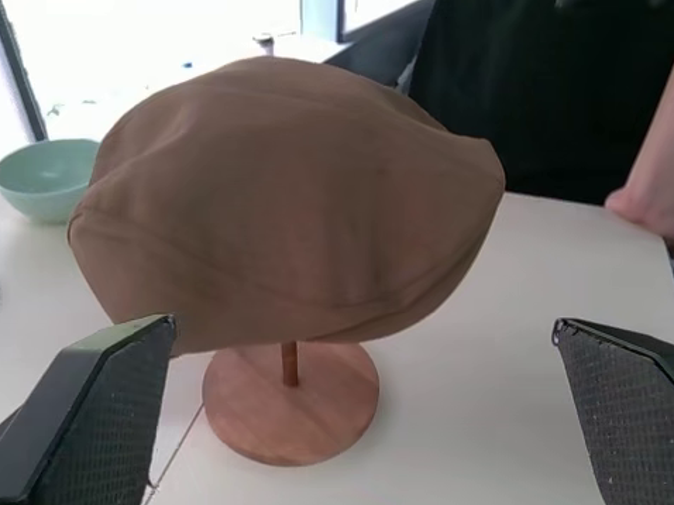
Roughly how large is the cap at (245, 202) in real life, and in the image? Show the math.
True size ≈ 20.7 cm
Edges: (73, 214), (504, 186)
Size in the image = √((504 - 73)² + (214 - 186)²) = 432 px
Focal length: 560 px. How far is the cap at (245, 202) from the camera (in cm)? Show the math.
Depth = focal length · true size / size in the image = 560 · 20.7 / 432 = 26.8 cm
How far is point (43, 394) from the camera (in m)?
0.069
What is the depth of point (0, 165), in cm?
64.9
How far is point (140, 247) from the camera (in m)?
0.253
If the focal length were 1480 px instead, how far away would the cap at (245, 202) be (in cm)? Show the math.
Depth = focal length · true size / size in the image = 1480 · 20.7 / 432 = 70.9 cm
